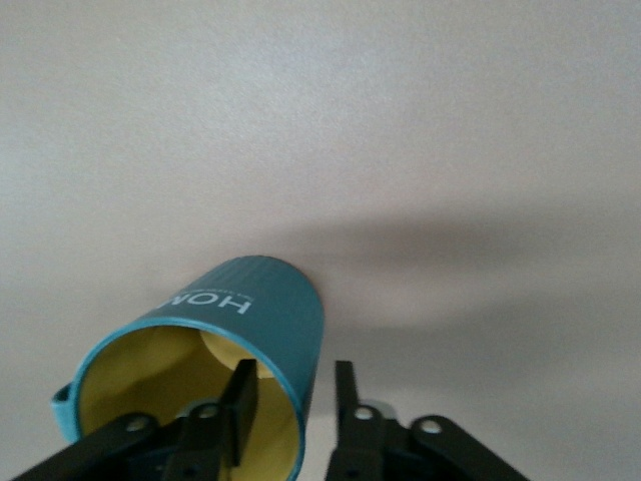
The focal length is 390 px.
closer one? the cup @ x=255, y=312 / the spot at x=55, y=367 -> The cup @ x=255, y=312.
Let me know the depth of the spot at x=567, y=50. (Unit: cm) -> 18.0 cm.
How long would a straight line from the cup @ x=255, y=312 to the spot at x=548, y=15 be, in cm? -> 18.8 cm.
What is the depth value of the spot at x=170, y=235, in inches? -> 8.7 in.
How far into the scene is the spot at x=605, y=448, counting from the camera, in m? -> 0.216 m.
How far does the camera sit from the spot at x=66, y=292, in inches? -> 9.3 in.
